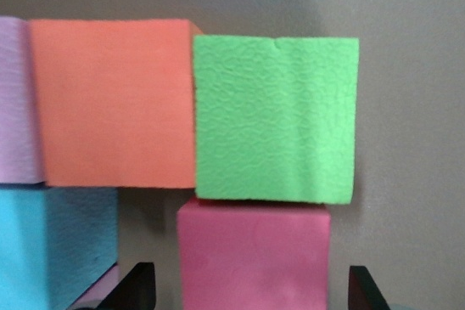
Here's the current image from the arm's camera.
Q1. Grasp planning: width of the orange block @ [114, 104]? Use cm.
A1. Something like 5.8 centimetres.

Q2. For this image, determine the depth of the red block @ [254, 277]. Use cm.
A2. About 13.0 centimetres.

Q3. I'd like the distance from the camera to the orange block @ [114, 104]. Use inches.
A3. Depth: 4.7 inches.

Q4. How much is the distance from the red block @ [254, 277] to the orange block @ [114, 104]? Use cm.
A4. About 8.4 centimetres, straight-line.

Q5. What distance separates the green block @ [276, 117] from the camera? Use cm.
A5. About 11.9 centimetres from the camera.

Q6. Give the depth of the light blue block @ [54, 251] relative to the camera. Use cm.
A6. Its depth is about 13.6 centimetres.

